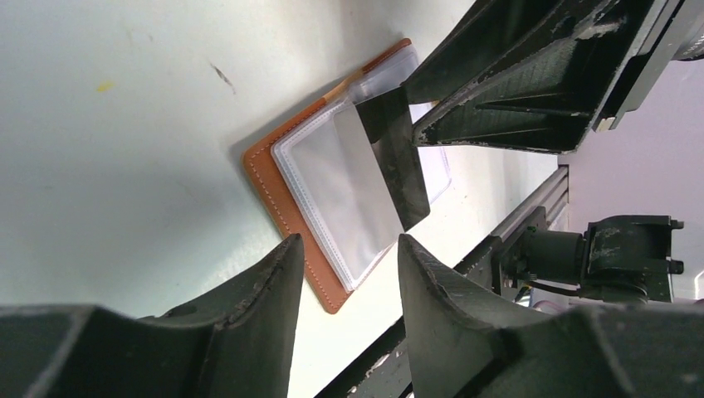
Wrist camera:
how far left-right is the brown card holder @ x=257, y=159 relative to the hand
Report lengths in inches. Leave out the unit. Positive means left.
1.6
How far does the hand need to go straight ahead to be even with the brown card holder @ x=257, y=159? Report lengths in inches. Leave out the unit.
1.2
